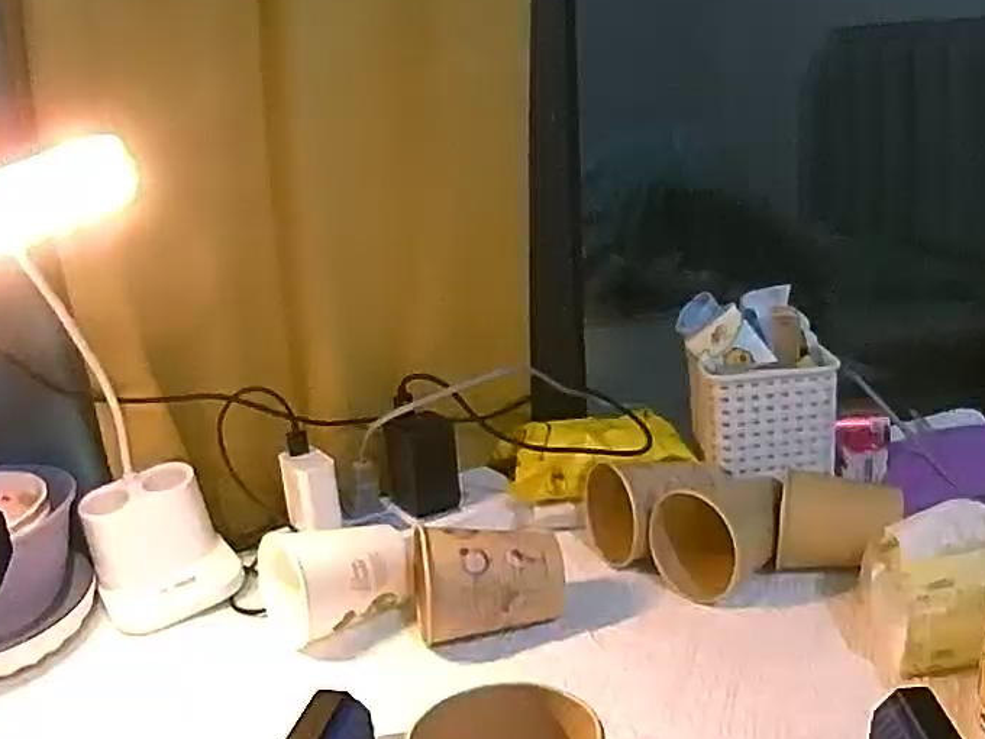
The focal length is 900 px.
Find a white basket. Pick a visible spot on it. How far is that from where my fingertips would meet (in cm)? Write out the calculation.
Where the fingertips would meet: at (629, 712), depth ~ 12.9 cm
White basket: at (758, 415), depth ~ 63.0 cm
Ahead = object depth - fingertip depth = 63.0 - 12.9 = 50.1 cm
Right of the fingertips ~ 9.6 cm
Down from the fingertips ~ -7.3 cm
Distance = sqrt(ahead**2 + right**2 + down**2) = sqrt(50.1**2 + 9.6**2 + (-7.3)**2) = 51.5 cm
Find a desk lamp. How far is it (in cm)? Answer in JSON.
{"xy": [162, 565], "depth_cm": 56.3}
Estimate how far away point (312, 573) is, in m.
0.496
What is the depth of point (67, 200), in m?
0.377
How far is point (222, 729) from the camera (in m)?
0.443
